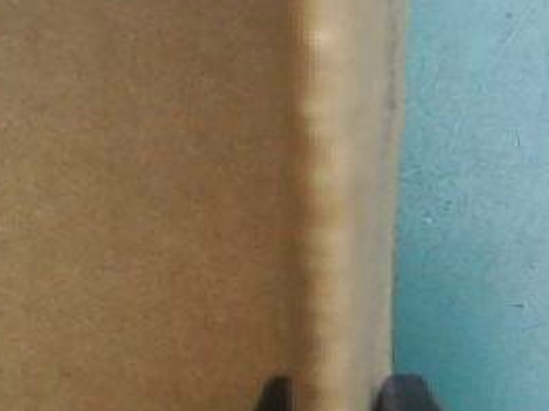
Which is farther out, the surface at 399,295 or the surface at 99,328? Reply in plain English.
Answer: The surface at 399,295 is further.
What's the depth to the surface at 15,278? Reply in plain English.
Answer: It's roughly 18.1 cm from the lens.
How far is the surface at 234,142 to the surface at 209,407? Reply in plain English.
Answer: ~4.9 cm
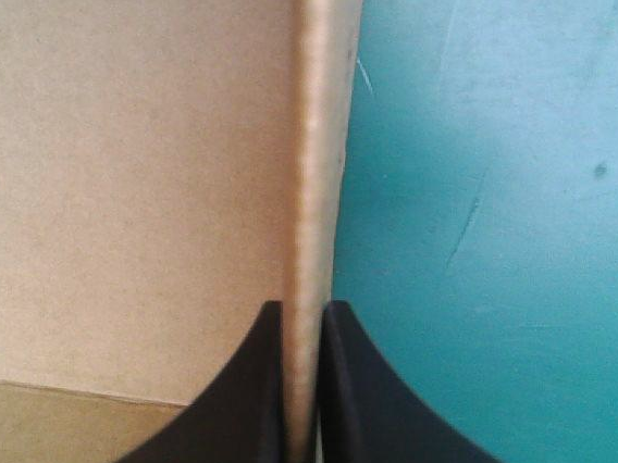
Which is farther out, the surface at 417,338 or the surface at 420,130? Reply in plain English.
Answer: The surface at 417,338 is further.
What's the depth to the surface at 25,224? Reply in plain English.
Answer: It's roughly 18.7 cm from the lens.
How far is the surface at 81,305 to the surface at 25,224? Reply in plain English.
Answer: ~3.5 cm
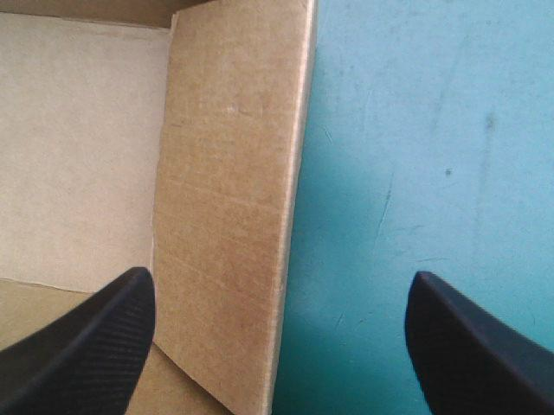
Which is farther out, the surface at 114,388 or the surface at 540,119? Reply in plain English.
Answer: The surface at 540,119 is further.
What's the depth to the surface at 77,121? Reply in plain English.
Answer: It's roughly 27.7 cm from the lens.
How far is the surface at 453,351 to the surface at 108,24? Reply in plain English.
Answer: ~26.7 cm
